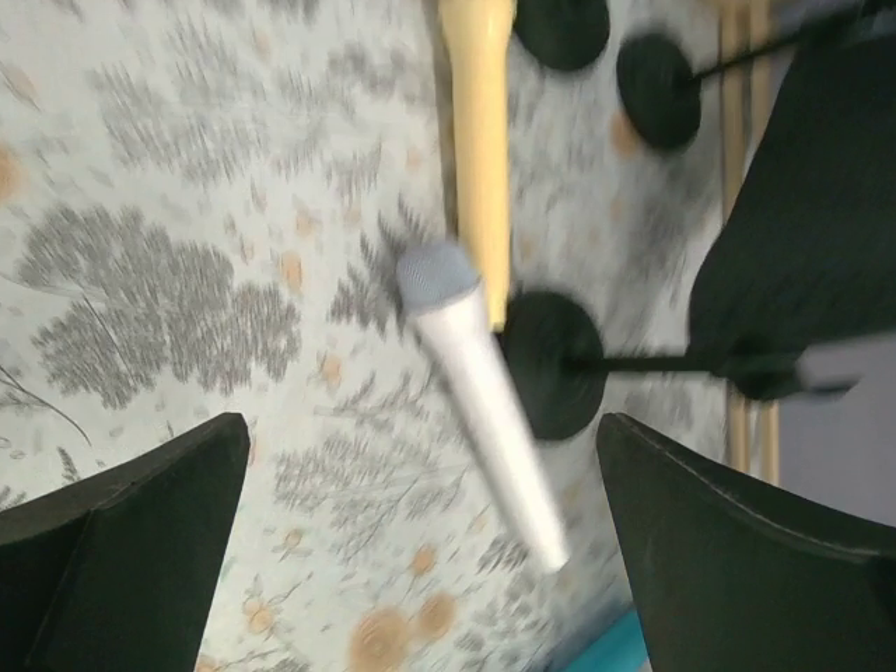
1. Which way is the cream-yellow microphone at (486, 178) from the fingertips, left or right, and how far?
About 34 mm right.
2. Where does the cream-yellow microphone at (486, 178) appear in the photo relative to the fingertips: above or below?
In the photo, the cream-yellow microphone at (486, 178) is above the fingertips.
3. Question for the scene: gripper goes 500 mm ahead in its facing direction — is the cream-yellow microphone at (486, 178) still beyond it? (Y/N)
N
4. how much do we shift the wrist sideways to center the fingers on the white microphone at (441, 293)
Should be 6 mm right.
